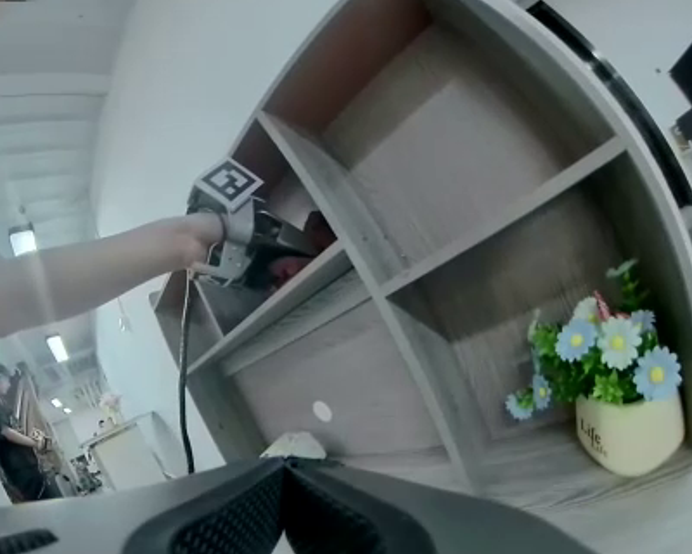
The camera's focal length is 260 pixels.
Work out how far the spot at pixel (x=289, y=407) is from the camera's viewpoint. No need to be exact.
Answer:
56 centimeters from the camera.
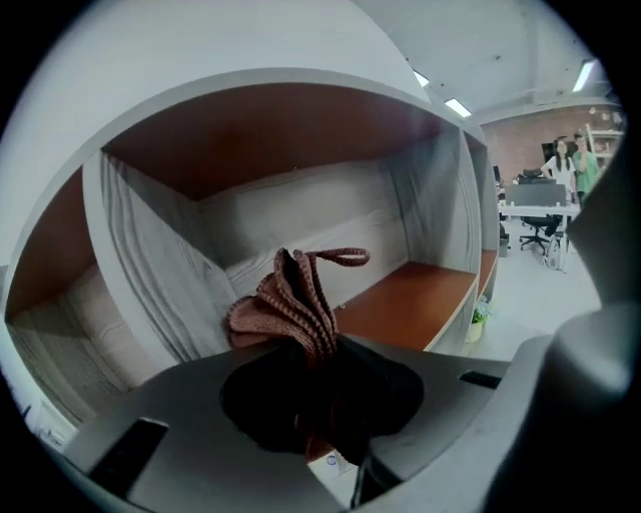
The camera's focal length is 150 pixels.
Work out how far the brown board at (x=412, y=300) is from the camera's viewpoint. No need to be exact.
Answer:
18 centimeters from the camera.
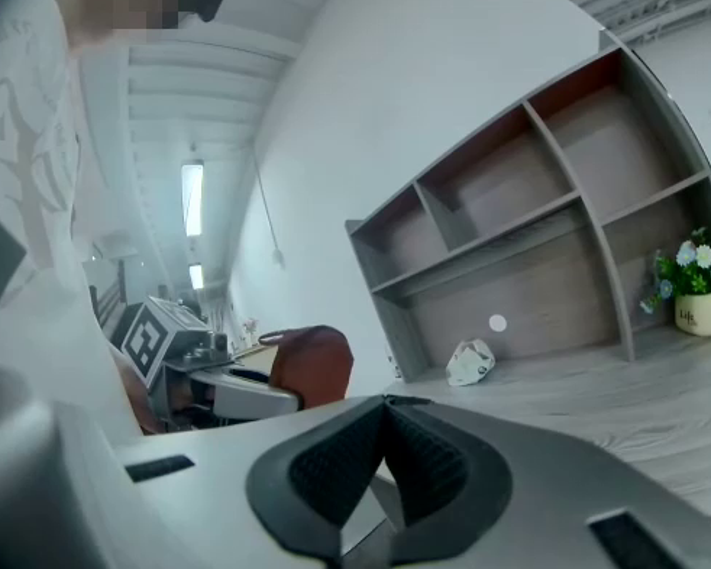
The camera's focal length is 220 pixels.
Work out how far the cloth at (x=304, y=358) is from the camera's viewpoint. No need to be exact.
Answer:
20 centimeters from the camera.
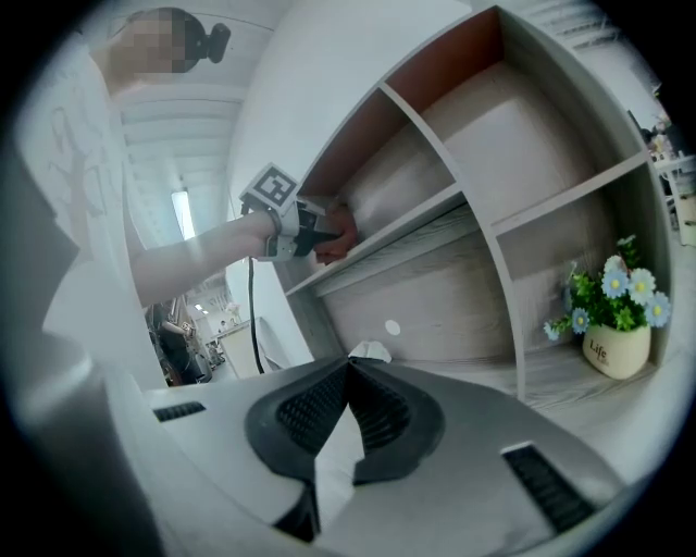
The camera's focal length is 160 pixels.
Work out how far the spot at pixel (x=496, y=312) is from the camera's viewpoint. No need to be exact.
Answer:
26 centimeters from the camera.
